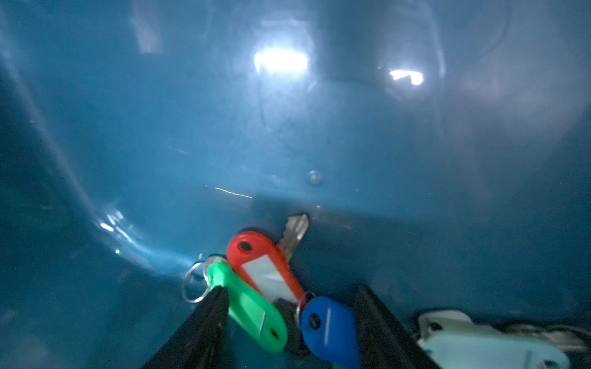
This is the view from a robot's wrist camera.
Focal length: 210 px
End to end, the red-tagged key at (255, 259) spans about four centimetres.
